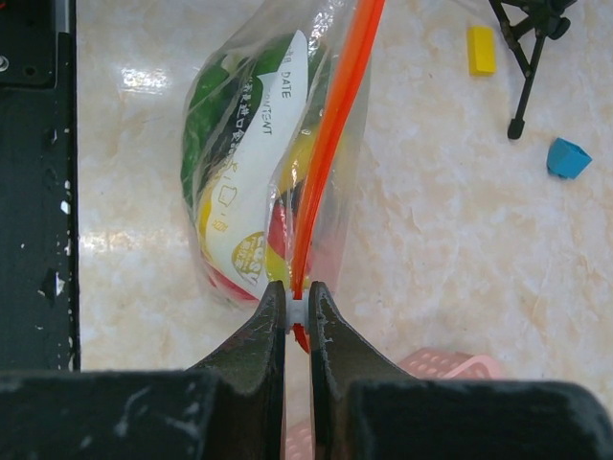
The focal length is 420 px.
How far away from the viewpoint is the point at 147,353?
34.7cm

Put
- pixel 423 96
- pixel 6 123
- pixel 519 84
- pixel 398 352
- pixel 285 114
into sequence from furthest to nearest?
pixel 519 84
pixel 423 96
pixel 398 352
pixel 6 123
pixel 285 114

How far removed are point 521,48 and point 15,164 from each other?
497 mm

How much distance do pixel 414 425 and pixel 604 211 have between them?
583 millimetres

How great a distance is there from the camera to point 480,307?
43.6 centimetres

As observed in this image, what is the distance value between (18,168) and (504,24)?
0.491m

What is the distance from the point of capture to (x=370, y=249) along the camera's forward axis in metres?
0.407

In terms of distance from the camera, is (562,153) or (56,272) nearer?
(56,272)

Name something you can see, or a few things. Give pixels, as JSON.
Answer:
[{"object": "zipper", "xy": [336, 126]}]

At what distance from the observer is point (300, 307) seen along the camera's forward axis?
0.394 ft

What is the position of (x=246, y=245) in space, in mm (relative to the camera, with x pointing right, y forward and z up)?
(-25, 177, -7)

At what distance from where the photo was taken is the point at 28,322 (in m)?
0.323

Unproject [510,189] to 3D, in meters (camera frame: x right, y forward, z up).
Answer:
(0.228, 0.457, 0.045)

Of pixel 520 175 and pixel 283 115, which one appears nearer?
pixel 283 115

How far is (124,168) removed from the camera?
35.2 centimetres

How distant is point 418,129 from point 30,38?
1.165 feet

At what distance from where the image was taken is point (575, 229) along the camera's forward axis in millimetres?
478

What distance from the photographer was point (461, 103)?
0.447 metres
